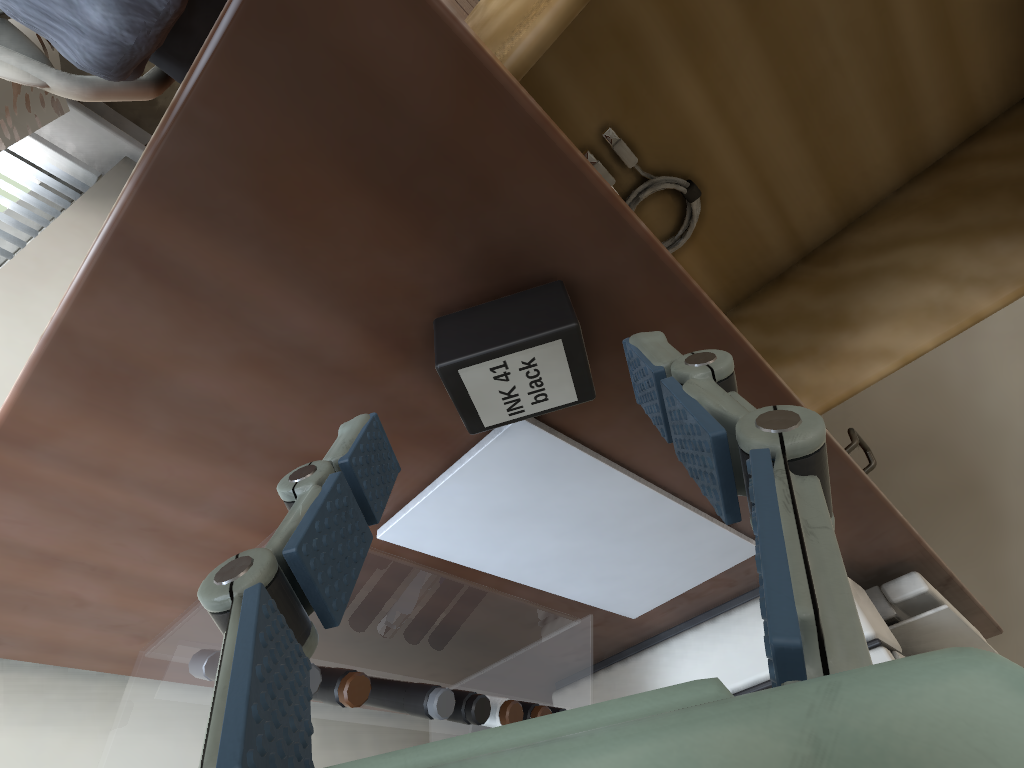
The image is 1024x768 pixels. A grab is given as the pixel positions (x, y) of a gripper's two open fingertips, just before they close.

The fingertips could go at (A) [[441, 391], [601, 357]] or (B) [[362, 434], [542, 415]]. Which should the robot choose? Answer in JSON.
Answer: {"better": "A", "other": "misses"}

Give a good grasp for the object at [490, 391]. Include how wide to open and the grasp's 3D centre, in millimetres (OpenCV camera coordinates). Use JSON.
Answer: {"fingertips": [[412, 363], [610, 343]], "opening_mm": 86, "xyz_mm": [0, -13, 226]}

